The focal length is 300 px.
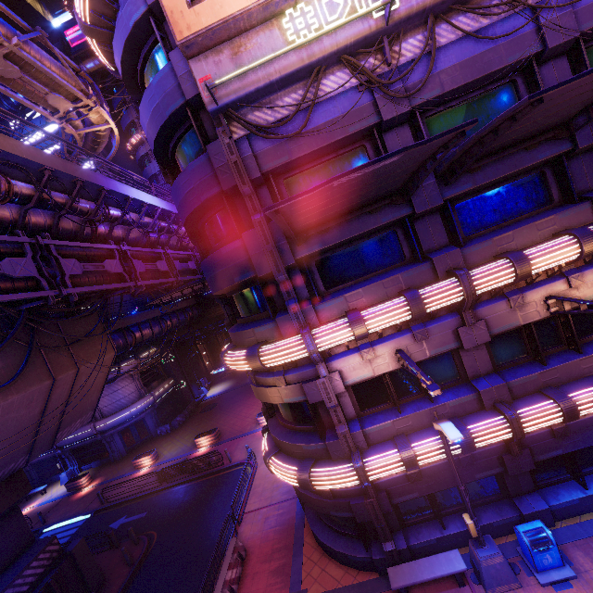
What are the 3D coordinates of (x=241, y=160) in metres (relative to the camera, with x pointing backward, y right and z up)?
(-9.40, -1.75, 4.30)

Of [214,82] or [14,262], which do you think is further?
[14,262]

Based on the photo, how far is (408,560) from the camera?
1067 cm

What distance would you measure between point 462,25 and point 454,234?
595 centimetres

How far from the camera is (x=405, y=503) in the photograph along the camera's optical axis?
37.2ft

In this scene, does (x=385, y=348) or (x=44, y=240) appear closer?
(x=385, y=348)

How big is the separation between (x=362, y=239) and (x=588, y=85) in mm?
6001

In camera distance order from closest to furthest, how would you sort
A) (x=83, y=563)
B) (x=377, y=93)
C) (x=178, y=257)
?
(x=377, y=93) < (x=83, y=563) < (x=178, y=257)

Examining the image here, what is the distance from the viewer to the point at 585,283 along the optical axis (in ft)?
30.4

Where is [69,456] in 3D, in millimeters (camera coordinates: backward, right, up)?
(-31344, -24047, -16896)

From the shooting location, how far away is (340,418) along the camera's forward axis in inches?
403

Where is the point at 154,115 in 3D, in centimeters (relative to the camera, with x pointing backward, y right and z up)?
(-1034, -496, 631)

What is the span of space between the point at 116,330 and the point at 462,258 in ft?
78.7

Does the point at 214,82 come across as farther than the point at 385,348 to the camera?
No

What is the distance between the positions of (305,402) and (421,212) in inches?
310

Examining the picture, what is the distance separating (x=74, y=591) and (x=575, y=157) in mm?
27325

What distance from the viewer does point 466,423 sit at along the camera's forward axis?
970cm

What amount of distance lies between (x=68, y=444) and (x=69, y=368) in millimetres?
22990

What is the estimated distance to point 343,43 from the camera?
8156 millimetres

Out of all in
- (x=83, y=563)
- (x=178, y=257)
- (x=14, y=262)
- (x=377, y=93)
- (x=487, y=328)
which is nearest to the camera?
(x=377, y=93)

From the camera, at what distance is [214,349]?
53156 millimetres

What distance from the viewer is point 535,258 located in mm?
8594

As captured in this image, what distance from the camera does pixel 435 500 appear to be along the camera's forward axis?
11.1m
